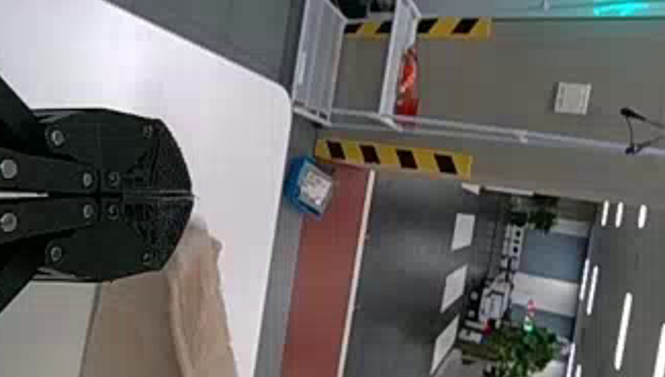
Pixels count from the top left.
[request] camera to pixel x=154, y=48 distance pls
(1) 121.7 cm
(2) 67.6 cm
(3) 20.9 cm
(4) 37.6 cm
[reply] 4
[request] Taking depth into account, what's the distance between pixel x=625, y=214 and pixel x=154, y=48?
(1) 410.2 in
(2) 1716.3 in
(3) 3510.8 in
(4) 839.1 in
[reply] 1
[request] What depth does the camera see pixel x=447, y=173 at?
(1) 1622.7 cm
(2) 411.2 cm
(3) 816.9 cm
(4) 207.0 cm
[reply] 4
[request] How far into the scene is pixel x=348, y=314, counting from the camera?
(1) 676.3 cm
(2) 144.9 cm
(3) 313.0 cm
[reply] 3
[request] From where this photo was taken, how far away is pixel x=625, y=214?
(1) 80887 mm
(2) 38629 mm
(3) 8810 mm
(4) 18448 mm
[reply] 3
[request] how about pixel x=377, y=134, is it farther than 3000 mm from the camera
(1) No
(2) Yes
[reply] 1
